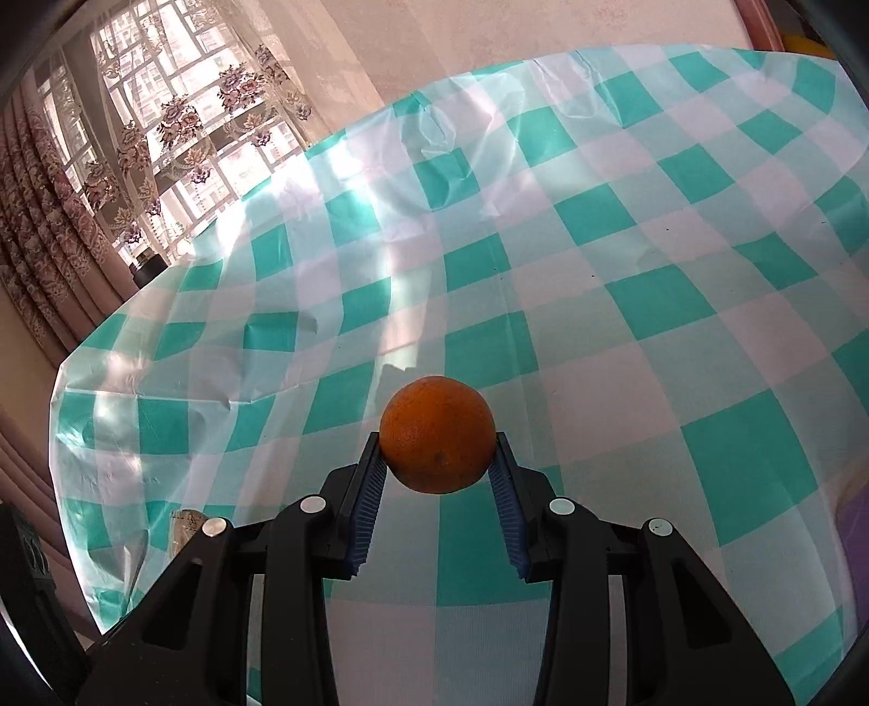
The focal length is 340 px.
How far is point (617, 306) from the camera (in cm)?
17.6
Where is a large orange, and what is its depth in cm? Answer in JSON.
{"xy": [435, 425], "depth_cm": 9.6}
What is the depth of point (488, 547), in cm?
11.9
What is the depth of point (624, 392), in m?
0.14
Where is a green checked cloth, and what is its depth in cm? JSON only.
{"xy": [623, 241], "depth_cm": 21.1}
